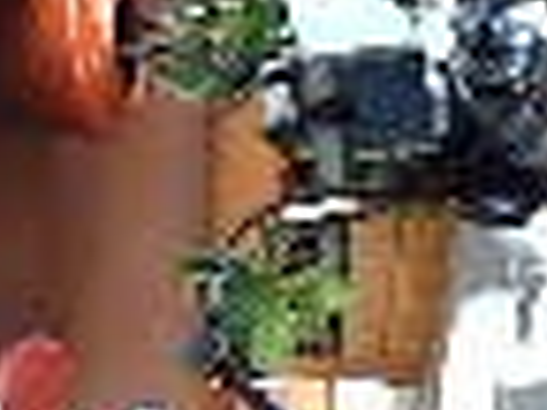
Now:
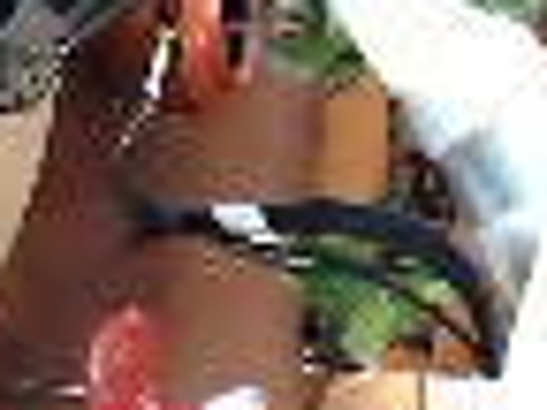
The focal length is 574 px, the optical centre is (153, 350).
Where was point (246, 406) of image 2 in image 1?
out of view
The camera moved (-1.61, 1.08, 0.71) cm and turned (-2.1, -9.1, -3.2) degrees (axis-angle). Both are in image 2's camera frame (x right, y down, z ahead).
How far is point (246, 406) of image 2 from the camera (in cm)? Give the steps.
Same point in image 1: out of view, so can't triangulate
Depth by eye ≈ 181.4 cm
